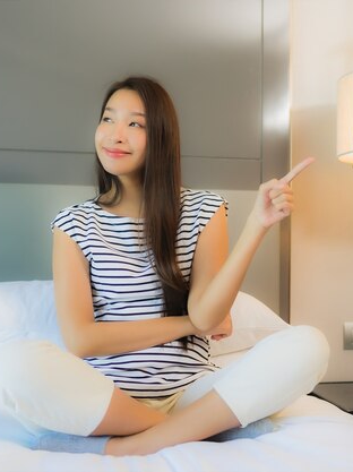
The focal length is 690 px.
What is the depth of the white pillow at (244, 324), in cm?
185.2
